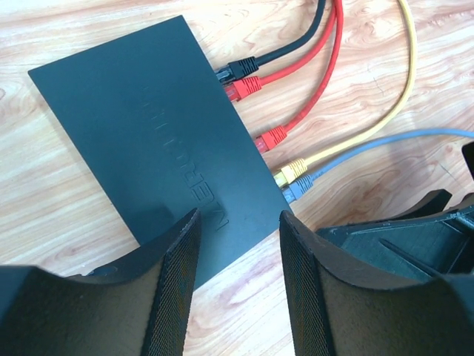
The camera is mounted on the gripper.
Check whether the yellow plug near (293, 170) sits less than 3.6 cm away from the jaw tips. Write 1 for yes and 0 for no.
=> 0
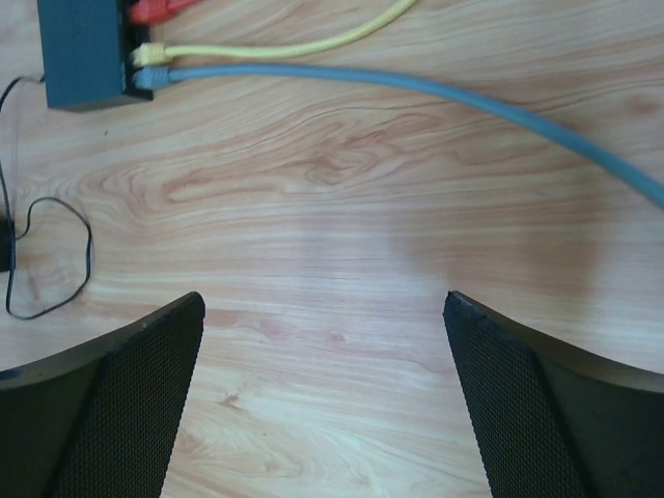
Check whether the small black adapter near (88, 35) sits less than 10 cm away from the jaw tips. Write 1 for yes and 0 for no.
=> 0
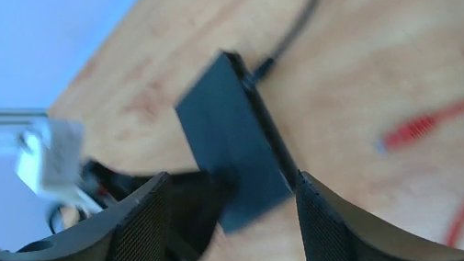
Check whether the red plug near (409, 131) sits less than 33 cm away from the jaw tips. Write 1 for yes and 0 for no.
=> 1
